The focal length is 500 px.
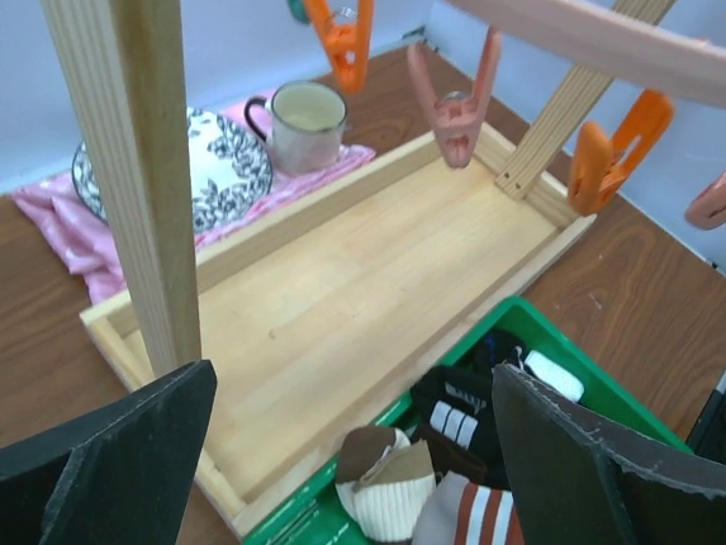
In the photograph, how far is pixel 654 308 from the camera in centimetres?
65.1

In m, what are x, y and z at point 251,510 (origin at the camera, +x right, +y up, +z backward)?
(-0.085, -0.180, -0.369)

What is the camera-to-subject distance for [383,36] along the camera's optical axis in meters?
0.893

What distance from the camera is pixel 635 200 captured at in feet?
2.700

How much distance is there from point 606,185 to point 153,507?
0.186 metres

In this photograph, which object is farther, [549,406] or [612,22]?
[612,22]

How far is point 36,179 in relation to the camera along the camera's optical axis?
1.854 ft

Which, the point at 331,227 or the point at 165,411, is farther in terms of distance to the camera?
the point at 331,227

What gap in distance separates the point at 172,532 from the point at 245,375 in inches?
14.55

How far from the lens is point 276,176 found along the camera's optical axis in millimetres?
625

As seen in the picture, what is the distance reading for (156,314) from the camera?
0.797ft

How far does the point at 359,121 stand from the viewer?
742 mm

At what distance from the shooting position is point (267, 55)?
0.734 meters

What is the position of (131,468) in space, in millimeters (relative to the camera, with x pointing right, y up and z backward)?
(-46, -39, -97)

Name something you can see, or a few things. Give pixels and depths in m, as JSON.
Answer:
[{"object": "clips", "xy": [452, 113], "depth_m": 0.200}]

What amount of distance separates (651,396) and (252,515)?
0.475m

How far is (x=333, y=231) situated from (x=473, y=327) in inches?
8.17

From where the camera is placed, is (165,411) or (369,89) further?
(369,89)
